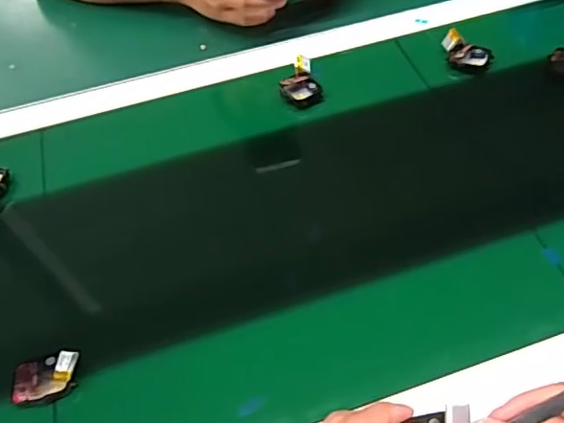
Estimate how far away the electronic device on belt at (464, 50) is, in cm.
60.4
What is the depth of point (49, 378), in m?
0.397
